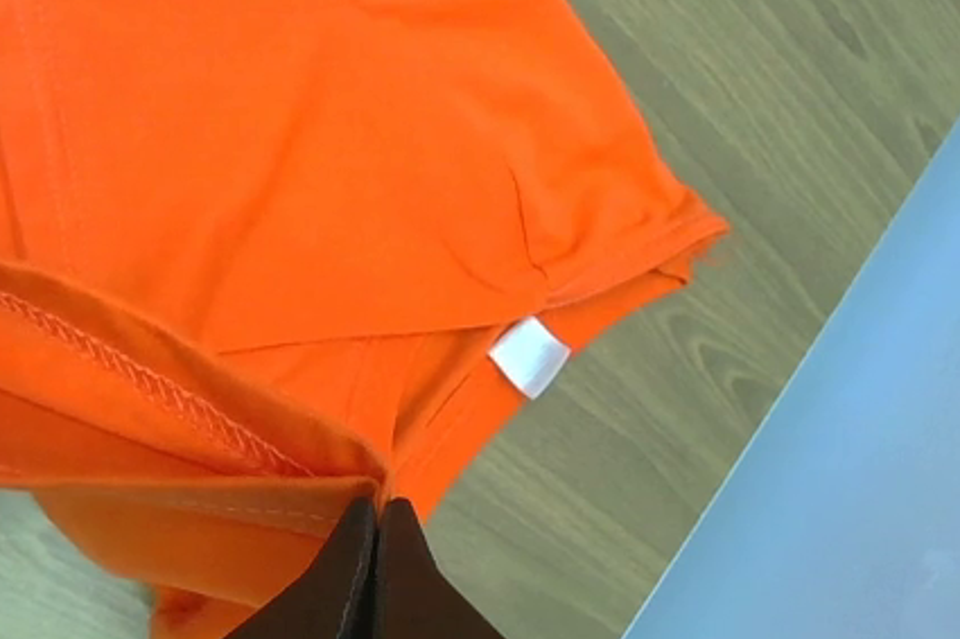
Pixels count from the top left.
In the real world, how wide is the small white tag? The small white tag has a width of 2.7 centimetres.
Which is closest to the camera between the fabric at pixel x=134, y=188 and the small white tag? Measured from the camera, the closer of the fabric at pixel x=134, y=188 and the small white tag is the fabric.
